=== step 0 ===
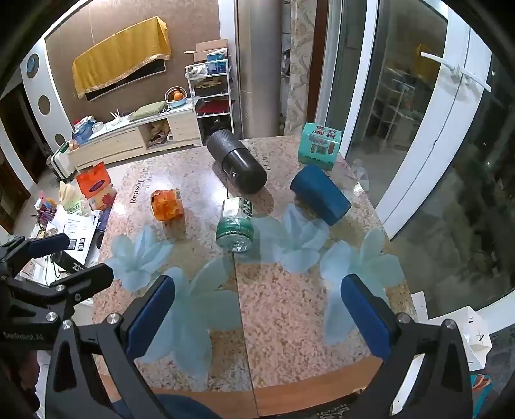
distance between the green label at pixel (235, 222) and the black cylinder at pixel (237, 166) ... 14 centimeters.
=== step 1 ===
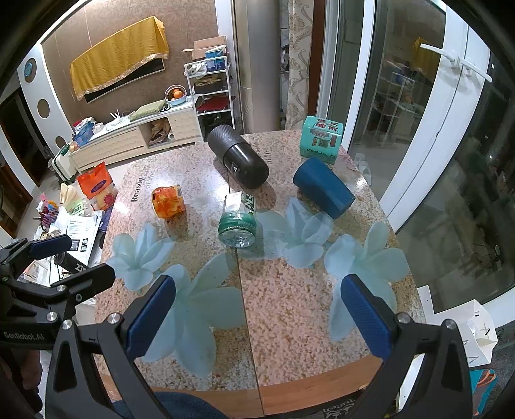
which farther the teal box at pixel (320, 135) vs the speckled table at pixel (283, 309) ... The teal box.
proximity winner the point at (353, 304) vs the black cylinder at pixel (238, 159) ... The point at (353, 304).
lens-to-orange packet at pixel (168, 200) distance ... 35 centimeters.
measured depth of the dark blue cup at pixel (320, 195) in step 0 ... 36 centimeters.
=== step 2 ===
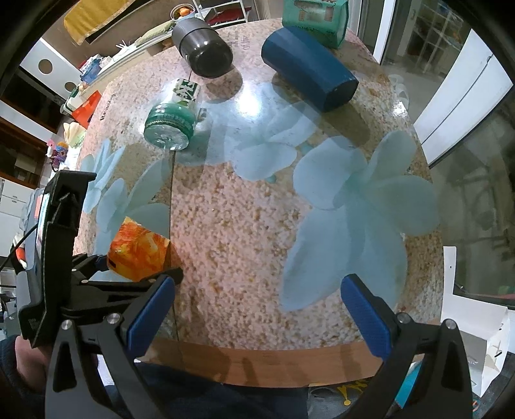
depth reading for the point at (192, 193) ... 22 centimeters.
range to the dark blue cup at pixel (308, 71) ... 17 centimeters.
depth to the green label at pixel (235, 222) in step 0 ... 32 centimeters.
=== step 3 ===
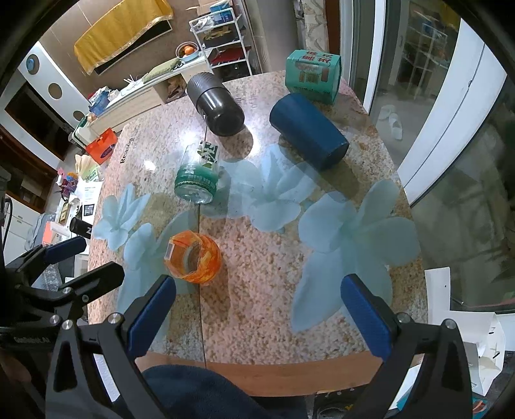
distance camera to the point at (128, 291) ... 29 centimeters.
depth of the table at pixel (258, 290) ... 25 centimeters.
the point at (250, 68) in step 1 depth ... 117 centimeters.
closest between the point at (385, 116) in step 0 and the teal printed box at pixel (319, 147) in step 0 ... The teal printed box at pixel (319, 147) in step 0.
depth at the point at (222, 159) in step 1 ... 42 centimeters.
